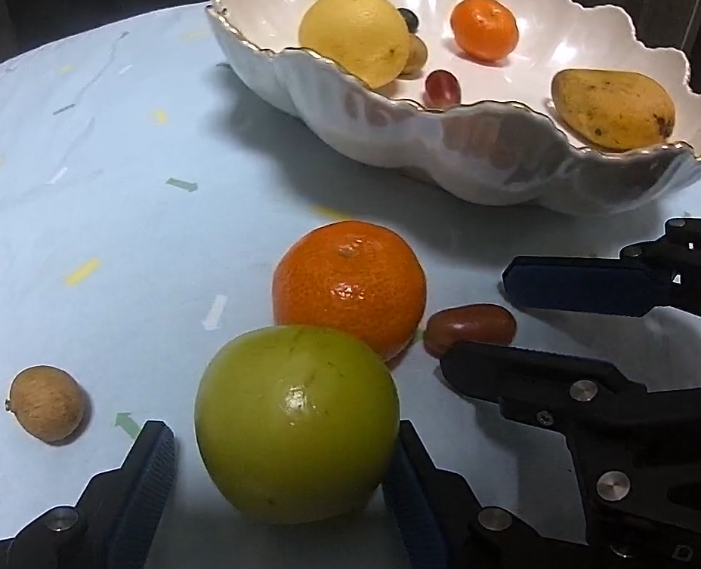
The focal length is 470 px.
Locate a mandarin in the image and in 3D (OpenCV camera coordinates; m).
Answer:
(349,288), at (0.000, 0.001, 0.123)

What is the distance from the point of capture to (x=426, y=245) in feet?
0.589

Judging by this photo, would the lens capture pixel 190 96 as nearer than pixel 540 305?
No

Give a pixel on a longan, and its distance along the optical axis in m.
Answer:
[49,404], 0.104 m

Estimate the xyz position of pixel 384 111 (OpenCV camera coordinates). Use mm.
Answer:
(12, -53, 136)

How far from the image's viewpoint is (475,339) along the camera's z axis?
142 mm

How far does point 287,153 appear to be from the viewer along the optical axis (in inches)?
8.18

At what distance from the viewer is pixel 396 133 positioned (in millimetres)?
145

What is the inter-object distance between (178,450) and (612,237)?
0.203 meters

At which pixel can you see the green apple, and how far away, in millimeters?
(294, 422), 85 millimeters

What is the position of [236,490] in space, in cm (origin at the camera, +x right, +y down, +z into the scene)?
(-2.3, 4.2, 8.7)

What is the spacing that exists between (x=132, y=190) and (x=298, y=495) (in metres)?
0.154

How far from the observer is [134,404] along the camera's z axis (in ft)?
0.407

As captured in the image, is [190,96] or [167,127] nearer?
[167,127]

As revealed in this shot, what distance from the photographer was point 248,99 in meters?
0.237

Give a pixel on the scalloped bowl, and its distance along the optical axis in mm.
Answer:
[472,155], 137 mm

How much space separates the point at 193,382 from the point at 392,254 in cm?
7.0

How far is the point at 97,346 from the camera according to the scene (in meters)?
0.134

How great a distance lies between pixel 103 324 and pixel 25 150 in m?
0.137

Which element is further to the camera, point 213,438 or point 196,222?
point 196,222

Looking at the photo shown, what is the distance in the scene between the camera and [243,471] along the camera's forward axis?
0.085 m
